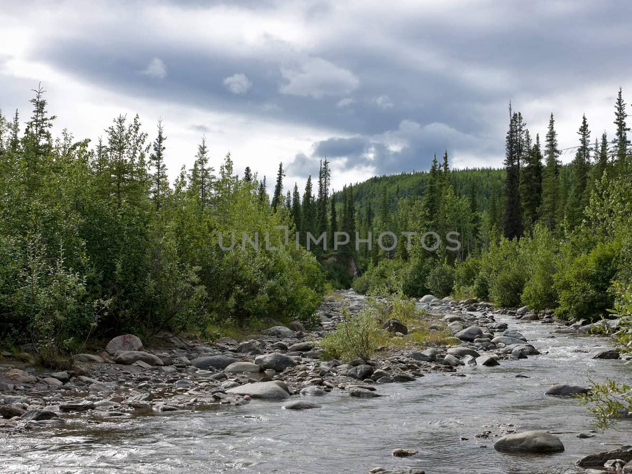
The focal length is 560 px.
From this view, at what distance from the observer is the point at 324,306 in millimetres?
47306

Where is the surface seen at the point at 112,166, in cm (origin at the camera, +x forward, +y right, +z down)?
(2915, -1032, -359)

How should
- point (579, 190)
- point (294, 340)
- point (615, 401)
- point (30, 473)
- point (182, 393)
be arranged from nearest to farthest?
point (615, 401)
point (30, 473)
point (182, 393)
point (294, 340)
point (579, 190)

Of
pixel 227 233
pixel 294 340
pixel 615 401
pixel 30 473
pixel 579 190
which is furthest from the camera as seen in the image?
pixel 579 190

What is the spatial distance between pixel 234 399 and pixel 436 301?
39.3 metres

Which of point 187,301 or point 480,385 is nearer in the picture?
point 480,385

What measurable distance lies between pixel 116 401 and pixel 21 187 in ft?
29.0

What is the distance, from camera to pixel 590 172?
65300mm

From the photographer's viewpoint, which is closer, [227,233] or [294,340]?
[294,340]

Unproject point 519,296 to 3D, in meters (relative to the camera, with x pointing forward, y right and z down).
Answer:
(41.37, 15.15, 4.46)

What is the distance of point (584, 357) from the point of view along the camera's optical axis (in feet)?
63.1

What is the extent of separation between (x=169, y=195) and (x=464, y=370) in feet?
59.6

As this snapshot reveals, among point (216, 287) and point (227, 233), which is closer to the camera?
point (216, 287)

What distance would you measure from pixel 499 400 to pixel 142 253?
12.0 metres

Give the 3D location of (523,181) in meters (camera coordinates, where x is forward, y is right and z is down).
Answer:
(76.58, 28.55, -7.60)

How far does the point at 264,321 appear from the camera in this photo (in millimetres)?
27310

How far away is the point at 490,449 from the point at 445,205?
66.3 metres

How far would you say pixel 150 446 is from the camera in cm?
879

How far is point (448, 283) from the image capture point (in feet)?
190

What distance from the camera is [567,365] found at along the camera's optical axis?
17659 mm

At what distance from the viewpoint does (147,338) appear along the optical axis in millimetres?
18864

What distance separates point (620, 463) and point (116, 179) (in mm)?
26631

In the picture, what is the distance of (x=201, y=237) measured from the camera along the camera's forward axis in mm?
22996
